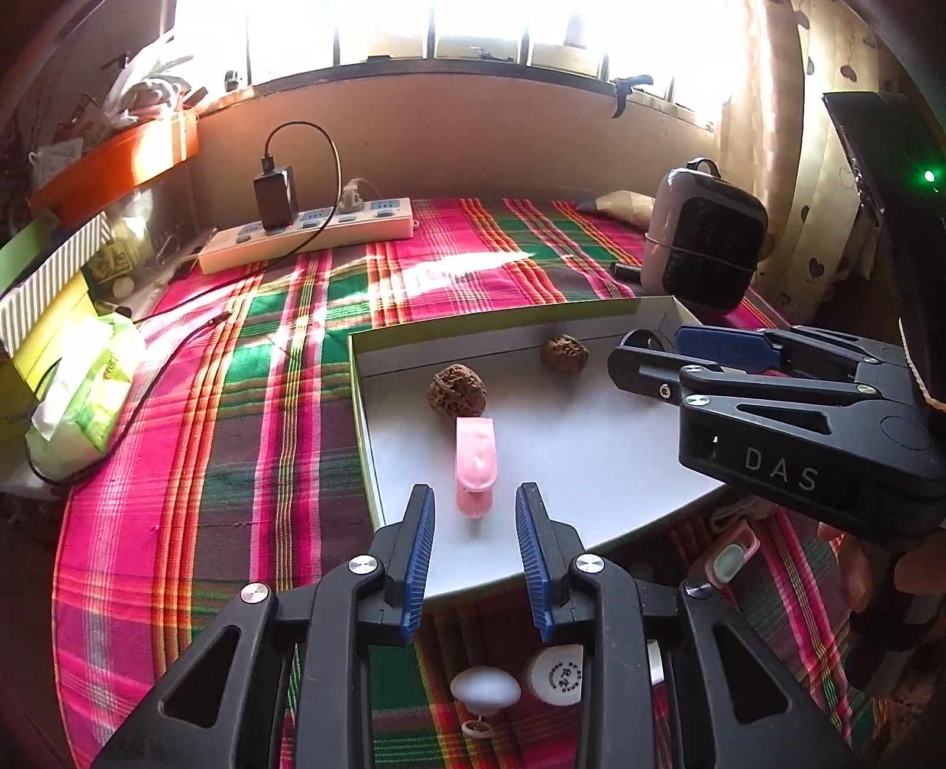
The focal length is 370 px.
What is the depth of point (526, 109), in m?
0.42
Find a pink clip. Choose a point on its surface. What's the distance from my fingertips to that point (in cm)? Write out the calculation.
Where the fingertips would meet: pixel (472, 497), depth ≈ 13.1 cm
Pink clip: pixel (474, 465), depth ≈ 15.5 cm
Forward = object depth − fingertip depth = 15.5 − 13.1 = 2.4 cm
Right of the fingertips ≈ 0.1 cm
Down from the fingertips ≈ -0.8 cm
Total distance = √(forward² + right² + down²) = √(2.4² + 0.1² + (-0.8)²) = 2.5 cm
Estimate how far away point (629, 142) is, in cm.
46.3
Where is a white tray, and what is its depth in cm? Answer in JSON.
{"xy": [591, 462], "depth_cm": 18.8}
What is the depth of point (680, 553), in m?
0.15
